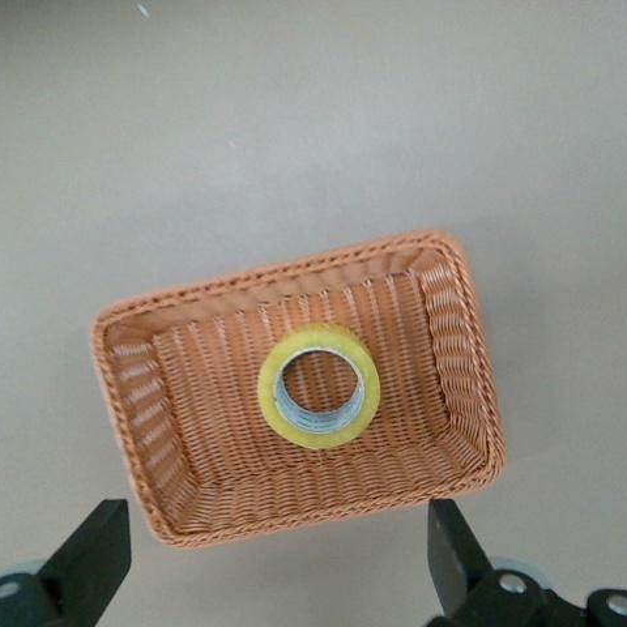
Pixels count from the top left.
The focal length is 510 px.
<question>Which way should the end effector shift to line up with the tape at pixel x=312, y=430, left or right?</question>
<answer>Right</answer>
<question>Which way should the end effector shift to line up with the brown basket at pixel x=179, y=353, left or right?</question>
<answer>Left</answer>
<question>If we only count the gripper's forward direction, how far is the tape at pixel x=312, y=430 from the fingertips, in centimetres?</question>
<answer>29.8 cm</answer>
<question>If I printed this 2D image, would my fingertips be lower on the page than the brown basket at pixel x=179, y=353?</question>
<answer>Yes</answer>
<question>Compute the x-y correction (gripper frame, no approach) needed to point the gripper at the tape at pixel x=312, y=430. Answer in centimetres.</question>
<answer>Right 1.0 cm; down 6.7 cm</answer>
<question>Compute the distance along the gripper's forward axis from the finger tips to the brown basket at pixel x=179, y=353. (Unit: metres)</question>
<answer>0.345 m</answer>
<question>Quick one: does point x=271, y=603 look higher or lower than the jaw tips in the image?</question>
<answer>Lower</answer>
